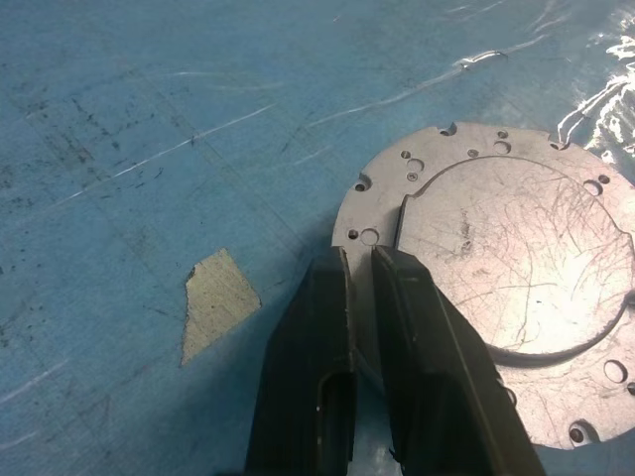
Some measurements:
Camera distance of the spot at column 336, row 97 (inches)? About 7.0 in
How far does the camera sit from the spot at column 284, row 140 (inches)? About 6.3 in
Let me know whether the spot at column 436, row 87 is farther from the camera than 5 in. Answer yes or no. Yes
Camera distance of the spot at column 419, row 304 (inches)? About 2.9 in
Which is the closer of the two, the spot at column 457, row 213 or the spot at column 557, row 64? The spot at column 457, row 213
